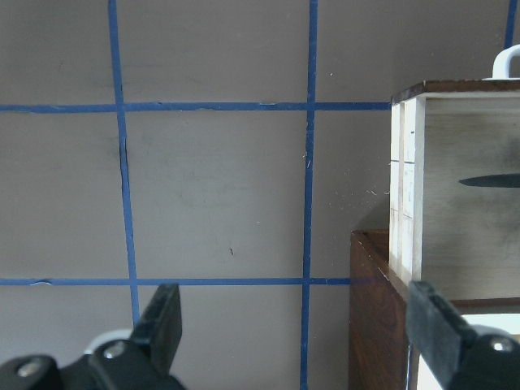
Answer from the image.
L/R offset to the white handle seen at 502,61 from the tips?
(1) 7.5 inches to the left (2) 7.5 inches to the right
(2) 7.5 inches to the right
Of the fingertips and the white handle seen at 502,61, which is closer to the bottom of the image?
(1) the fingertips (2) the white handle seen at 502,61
(1) the fingertips
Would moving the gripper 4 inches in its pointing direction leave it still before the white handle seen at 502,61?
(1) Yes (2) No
(1) Yes
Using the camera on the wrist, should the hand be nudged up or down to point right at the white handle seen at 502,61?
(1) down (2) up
(2) up
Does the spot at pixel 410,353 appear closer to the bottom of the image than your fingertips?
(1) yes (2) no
(1) yes
